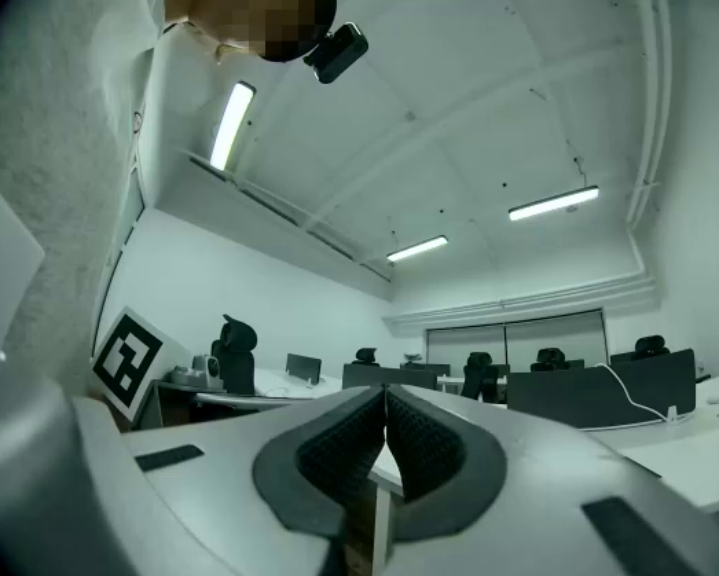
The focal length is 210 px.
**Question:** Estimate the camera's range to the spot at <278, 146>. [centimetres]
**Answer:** Roughly 252.8 centimetres from the viewpoint.

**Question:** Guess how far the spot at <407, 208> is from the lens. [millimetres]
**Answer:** I'd say 3298 millimetres.

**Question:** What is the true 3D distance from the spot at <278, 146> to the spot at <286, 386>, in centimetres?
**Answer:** Somewhere around 300.1 centimetres.

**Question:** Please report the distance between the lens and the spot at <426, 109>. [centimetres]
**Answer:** Looks like 175.1 centimetres.

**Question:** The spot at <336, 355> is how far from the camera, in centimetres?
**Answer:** Maybe 387.3 centimetres.

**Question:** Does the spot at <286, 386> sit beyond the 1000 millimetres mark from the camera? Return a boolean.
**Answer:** true

